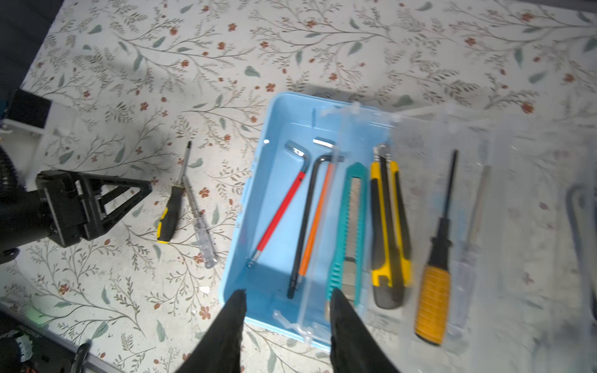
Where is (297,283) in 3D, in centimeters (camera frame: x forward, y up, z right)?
(29.6, -13.4, 1.4)

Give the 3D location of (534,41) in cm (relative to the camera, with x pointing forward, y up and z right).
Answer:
(32.3, 20.3, 38.2)

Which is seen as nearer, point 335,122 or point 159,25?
point 335,122

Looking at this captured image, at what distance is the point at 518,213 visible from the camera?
0.286 metres

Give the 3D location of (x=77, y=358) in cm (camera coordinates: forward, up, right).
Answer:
(30.9, -24.6, -31.2)

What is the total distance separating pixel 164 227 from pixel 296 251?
0.199 metres

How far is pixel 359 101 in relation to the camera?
340 millimetres

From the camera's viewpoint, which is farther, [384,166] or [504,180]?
[504,180]

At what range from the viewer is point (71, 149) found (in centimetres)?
38.6

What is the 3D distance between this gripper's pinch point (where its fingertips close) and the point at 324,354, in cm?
26.0

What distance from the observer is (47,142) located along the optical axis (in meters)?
0.395

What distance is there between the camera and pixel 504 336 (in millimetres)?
264

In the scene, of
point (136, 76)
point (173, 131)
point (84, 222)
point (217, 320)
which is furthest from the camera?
point (136, 76)

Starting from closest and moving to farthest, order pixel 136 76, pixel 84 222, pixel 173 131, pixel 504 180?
pixel 84 222 < pixel 504 180 < pixel 173 131 < pixel 136 76

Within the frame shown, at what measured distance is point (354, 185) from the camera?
23.7 cm

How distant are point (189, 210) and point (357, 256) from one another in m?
0.264

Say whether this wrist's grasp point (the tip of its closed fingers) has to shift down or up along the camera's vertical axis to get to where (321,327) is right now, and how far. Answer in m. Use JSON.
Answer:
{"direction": "down", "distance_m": 0.090}

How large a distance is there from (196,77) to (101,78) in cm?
19.6

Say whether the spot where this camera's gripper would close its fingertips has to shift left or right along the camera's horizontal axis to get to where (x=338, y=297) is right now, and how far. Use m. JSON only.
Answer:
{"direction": "right", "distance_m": 0.022}

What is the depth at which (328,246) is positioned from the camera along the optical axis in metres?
0.305

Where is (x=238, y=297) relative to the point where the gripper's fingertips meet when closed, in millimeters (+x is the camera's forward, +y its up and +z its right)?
(-8, 6, -19)

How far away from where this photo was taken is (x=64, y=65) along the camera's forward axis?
0.422 m

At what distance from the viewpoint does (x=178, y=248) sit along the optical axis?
13.05 inches

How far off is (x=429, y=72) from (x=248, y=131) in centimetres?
30.5

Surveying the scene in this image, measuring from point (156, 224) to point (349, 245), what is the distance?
304mm

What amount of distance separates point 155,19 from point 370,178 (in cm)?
49.8

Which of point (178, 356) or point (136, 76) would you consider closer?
point (178, 356)
